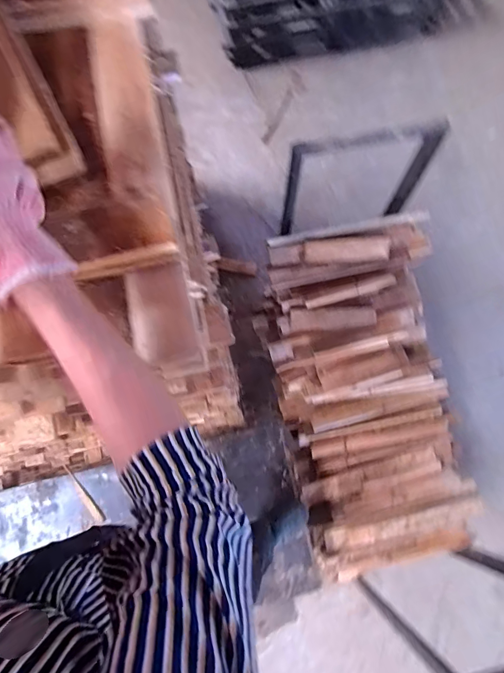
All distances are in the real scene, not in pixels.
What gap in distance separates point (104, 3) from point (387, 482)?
149.7 centimetres

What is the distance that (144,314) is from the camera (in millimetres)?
400

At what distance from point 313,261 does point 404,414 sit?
640 millimetres

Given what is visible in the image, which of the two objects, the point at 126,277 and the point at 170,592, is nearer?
the point at 170,592

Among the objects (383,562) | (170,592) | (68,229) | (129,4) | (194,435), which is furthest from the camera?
(383,562)

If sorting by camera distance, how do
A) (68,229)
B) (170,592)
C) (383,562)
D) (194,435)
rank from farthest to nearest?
1. (383,562)
2. (68,229)
3. (194,435)
4. (170,592)

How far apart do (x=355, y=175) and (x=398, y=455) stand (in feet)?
5.267

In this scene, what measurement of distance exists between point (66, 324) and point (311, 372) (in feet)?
3.730

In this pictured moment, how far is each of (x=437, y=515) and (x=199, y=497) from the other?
1.394 metres

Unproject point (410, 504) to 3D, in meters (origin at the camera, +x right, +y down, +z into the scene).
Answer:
(0.570, 0.601, 1.388)

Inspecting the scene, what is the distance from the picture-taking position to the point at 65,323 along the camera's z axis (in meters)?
0.274

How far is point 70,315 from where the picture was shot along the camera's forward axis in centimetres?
27.5

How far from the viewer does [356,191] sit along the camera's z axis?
234.8 centimetres

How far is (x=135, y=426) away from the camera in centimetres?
29.3

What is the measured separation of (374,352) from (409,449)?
40.1 cm

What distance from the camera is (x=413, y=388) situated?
1.405 metres

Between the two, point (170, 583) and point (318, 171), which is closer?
point (170, 583)

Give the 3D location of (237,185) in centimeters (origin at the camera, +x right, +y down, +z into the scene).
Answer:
(-9.5, -101.4, 269.1)

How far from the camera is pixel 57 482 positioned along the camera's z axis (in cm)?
124.3

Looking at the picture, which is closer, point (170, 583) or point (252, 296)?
point (170, 583)

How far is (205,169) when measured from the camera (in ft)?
8.784

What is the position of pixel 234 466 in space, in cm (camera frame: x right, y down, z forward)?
(-5.6, 42.1, 126.9)

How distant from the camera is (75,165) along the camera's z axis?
1.398 feet
